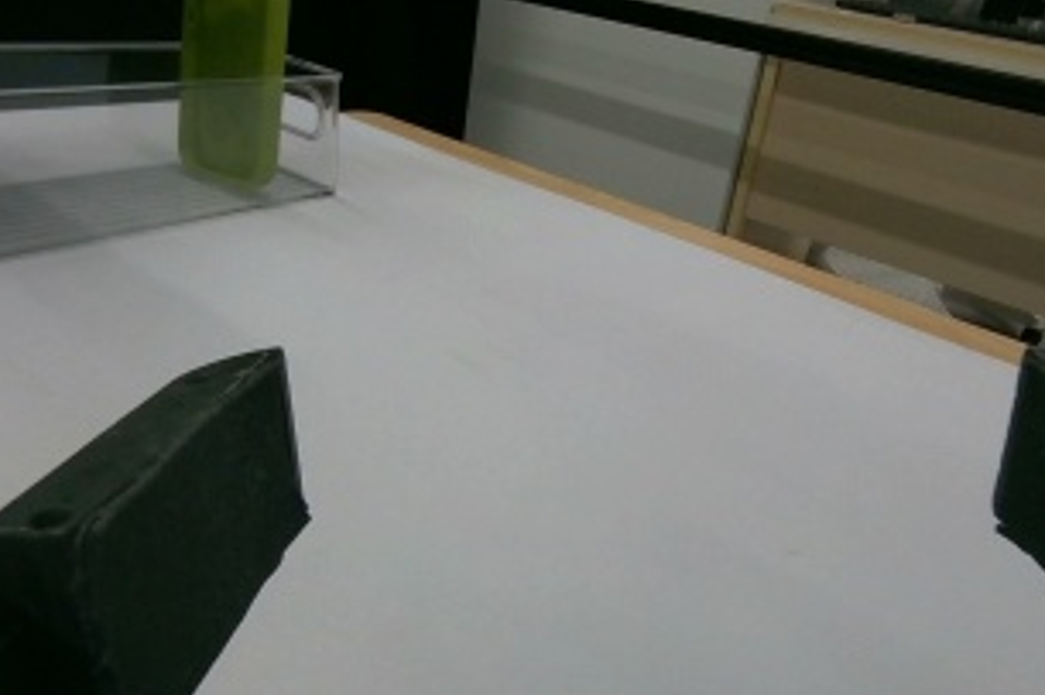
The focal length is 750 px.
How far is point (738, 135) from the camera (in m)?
1.493
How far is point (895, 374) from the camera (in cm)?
36.0
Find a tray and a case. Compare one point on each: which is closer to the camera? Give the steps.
Tray: at (66, 200), depth ≈ 35.1 cm
Case: at (234, 59), depth ≈ 43.2 cm
Comparison: 35.1 < 43.2
Closer: tray
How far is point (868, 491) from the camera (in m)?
0.274
